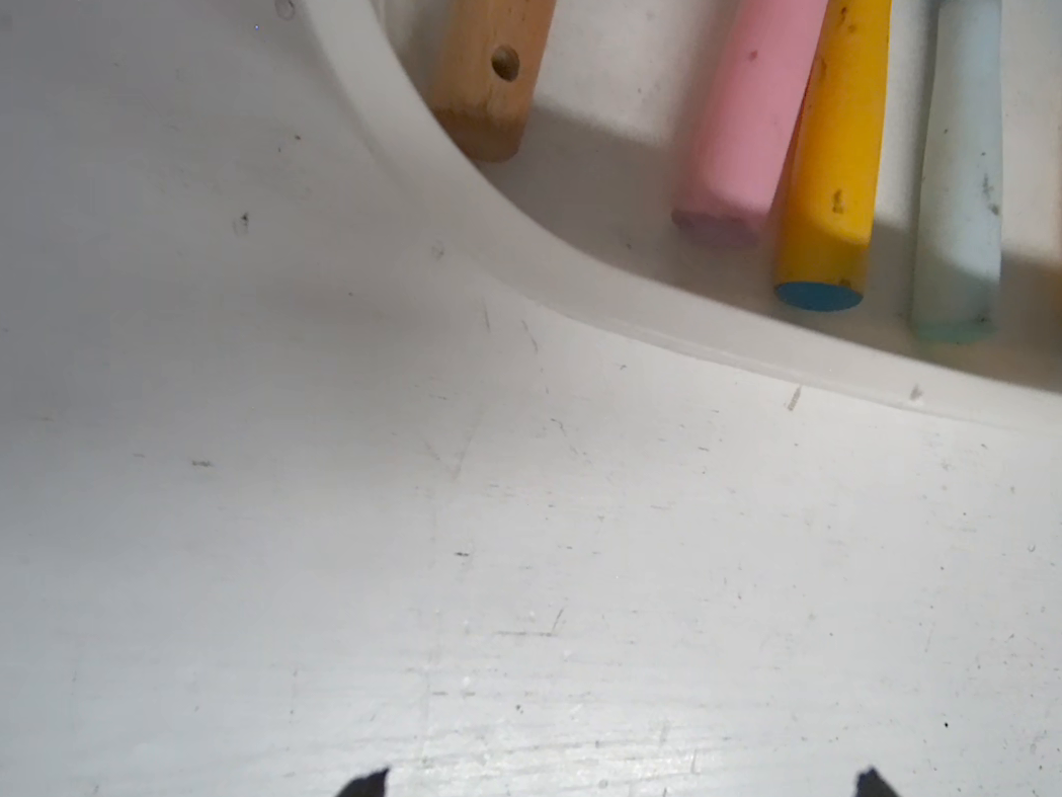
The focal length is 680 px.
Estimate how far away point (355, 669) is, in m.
0.17
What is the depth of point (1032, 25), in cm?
24.5
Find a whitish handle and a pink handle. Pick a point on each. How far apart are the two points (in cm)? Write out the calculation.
Whitish handle: at (956, 272), depth ~ 21.1 cm
Pink handle: at (733, 167), depth ~ 18.1 cm
Offset across the image ~ 7.7 cm
Depth offset = 21.1 - 18.1 = 3.0 cm
Straight-line distance = sqrt(offset across the image**2 + depth offset**2) = sqrt(7.7**2 + 3.0**2) = 8.3 cm
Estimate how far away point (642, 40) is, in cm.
18.7
